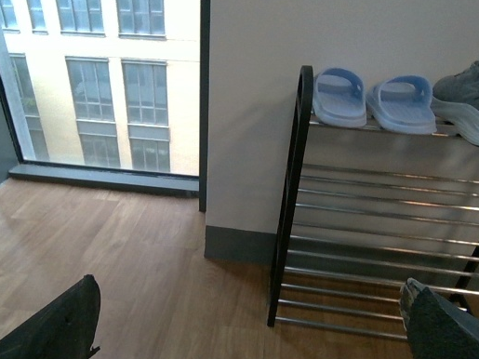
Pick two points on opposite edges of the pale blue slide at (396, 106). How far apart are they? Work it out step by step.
True span ≈ 9.9 cm
Opposite edges: (369, 109), (430, 103)
Span in pixels = √((430 - 369)² + (109 - 103)²) = 61 px
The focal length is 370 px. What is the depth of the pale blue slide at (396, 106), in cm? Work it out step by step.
Depth = focal length × true span / span in pixels = 370 × 9.9 / 61 = 60.0 cm
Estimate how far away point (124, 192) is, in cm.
136.9
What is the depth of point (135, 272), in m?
1.00
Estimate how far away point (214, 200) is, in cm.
92.7
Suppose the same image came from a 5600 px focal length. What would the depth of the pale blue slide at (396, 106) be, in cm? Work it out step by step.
Depth = focal length × true span / span in pixels = 5600 × 9.9 / 61 = 908.9 cm
